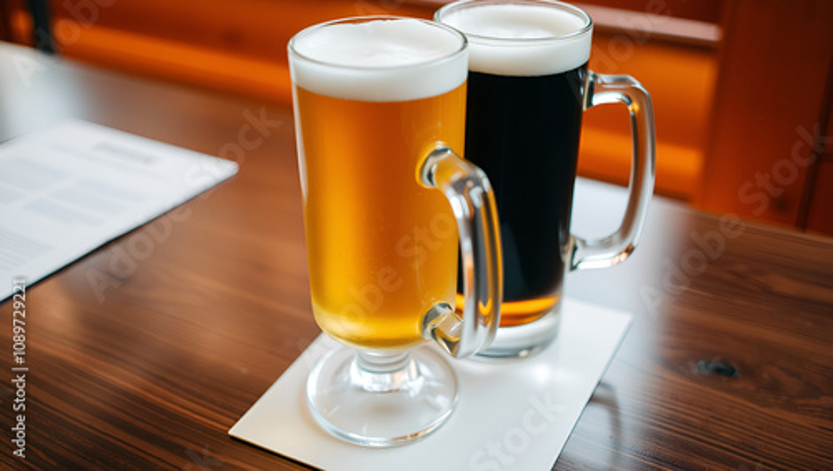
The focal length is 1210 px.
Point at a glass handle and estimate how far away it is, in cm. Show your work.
Position in the image: (472, 255)
Endpoints: (462, 158), (472, 353)
Size in pixels = sqrt((472 - 462)**2 + (353 - 158)**2) = 195 px
Physical size ~ 7.6 cm
Depth = focal length * physical size / size in pixels = 1210 * 7.6 / 195 = 47.2 cm
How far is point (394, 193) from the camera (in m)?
0.487
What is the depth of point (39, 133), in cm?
79.2
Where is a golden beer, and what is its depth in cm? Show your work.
Position in the image: (377, 208)
Endpoints: (374, 92), (380, 348)
Size in pixels = sqrt((380 - 374)**2 + (348 - 92)**2) = 256 px
Physical size ~ 10.5 cm
Depth = focal length * physical size / size in pixels = 1210 * 10.5 / 256 = 49.6 cm
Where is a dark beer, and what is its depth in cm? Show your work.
Position in the image: (527, 178)
Endpoints: (523, 79), (533, 318)
Size in pixels = sqrt((533 - 523)**2 + (318 - 79)**2) = 239 px
Physical size ~ 10.6 cm
Depth = focal length * physical size / size in pixels = 1210 * 10.6 / 239 = 53.7 cm
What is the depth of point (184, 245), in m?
0.659
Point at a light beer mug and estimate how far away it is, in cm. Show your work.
Position in the image: (392, 223)
Endpoints: (379, 17), (399, 443)
Size in pixels = sqrt((399 - 379)**2 + (443 - 17)**2) = 426 px
Physical size ~ 17.6 cm
Depth = focal length * physical size / size in pixels = 1210 * 17.6 / 426 = 50.0 cm
